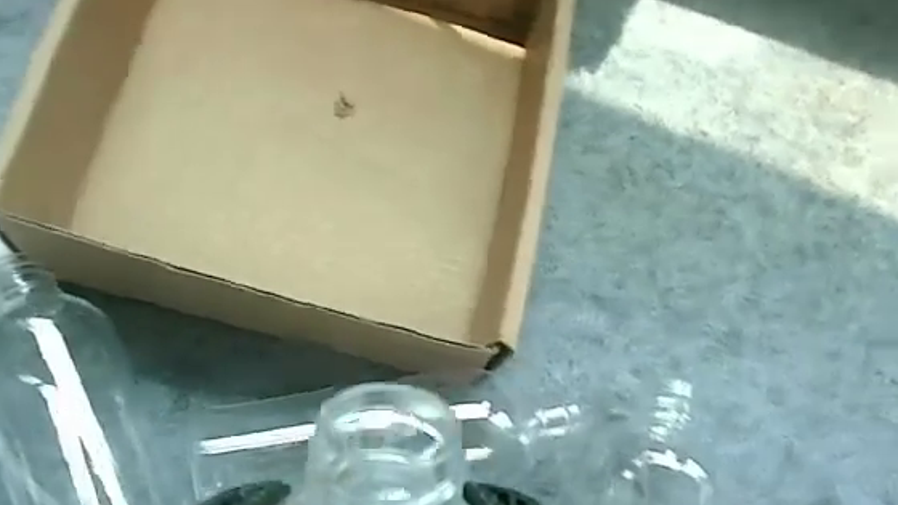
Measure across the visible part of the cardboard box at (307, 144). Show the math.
Real span ≈ 15.3 cm
Opposite edges: (17, 100), (546, 180)
Span in the image = sqrt((546 - 17)^2 + (180 - 100)^2) = 535 px
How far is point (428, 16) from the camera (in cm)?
27.9
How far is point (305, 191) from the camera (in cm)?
25.3
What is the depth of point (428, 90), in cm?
27.1
